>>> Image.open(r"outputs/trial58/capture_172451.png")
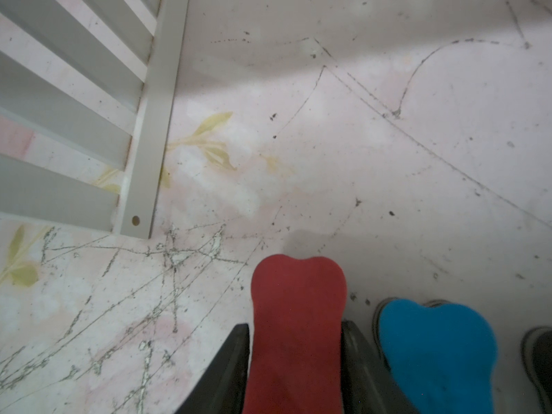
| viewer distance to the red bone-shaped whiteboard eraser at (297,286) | 9.4 centimetres |
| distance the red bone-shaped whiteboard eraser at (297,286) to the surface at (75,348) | 14.7 centimetres |
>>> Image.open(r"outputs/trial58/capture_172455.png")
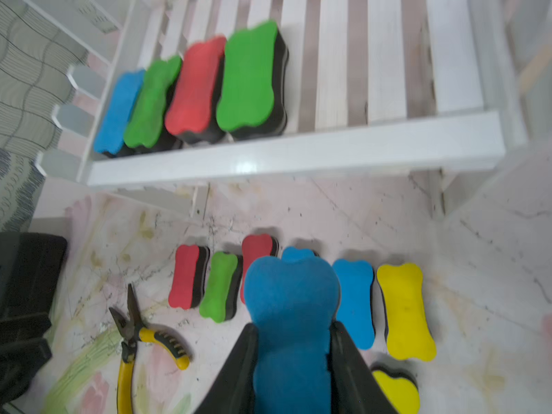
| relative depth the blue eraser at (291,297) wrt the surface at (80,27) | -11.3 centimetres |
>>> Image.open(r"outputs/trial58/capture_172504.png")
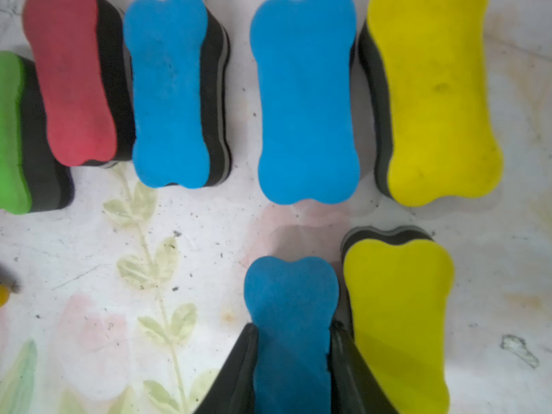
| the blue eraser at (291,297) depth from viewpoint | 8.9 centimetres |
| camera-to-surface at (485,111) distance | 7.0 centimetres |
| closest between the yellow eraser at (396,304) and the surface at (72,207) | the yellow eraser at (396,304) |
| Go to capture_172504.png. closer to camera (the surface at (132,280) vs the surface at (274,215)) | the surface at (274,215) |
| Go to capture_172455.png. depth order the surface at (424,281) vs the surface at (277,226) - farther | the surface at (277,226) |
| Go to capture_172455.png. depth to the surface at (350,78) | 14.1 centimetres |
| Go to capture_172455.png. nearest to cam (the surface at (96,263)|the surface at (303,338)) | the surface at (303,338) |
